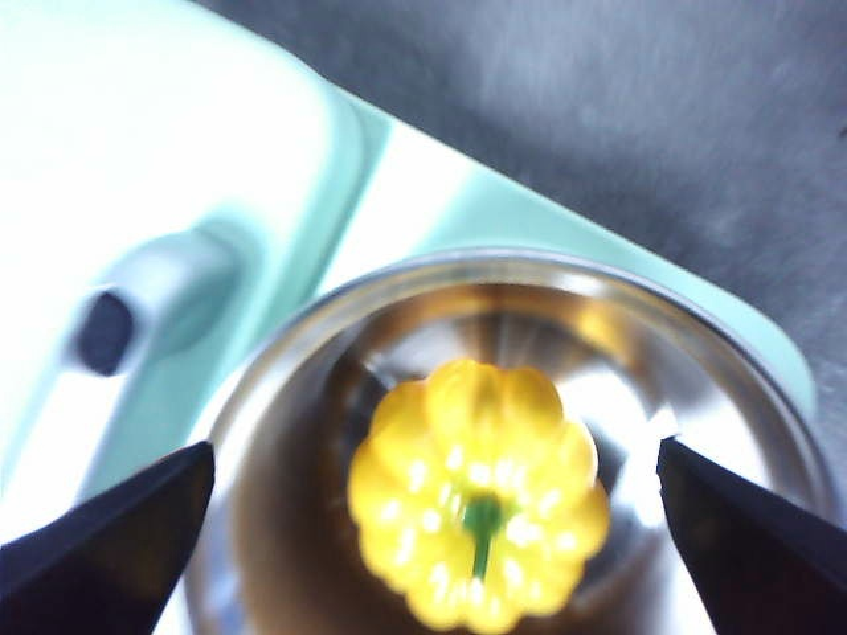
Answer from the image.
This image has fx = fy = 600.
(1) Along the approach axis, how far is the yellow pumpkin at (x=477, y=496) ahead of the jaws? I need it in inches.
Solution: 1.3
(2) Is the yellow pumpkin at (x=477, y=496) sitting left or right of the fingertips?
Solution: right
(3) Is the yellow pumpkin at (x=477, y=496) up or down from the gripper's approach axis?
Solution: down
